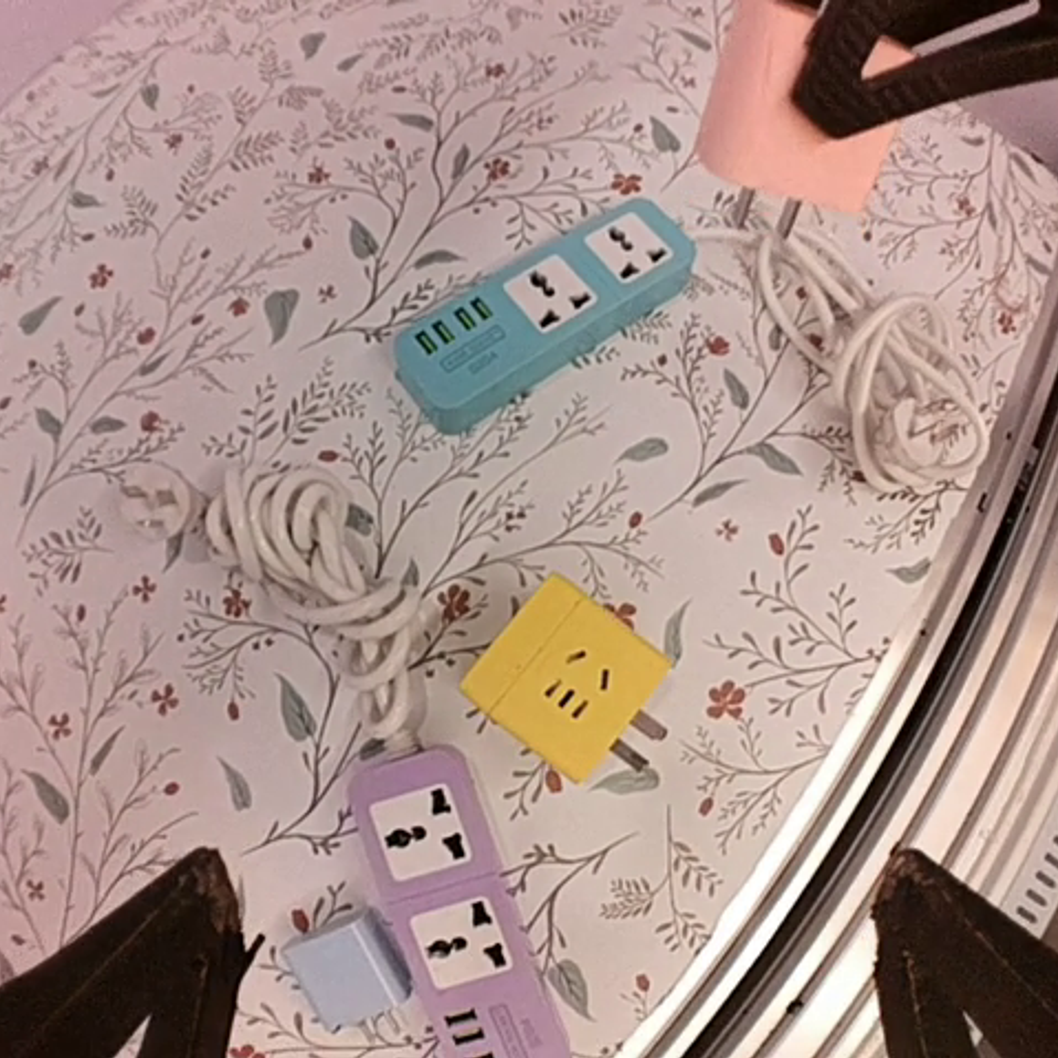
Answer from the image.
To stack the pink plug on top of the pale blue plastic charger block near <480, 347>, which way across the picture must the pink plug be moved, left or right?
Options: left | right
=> left
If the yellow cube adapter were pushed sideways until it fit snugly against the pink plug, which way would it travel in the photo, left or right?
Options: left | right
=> right
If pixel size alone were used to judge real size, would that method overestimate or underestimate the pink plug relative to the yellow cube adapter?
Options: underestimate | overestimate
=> overestimate
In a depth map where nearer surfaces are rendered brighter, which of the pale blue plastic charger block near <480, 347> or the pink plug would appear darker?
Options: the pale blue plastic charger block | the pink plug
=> the pale blue plastic charger block
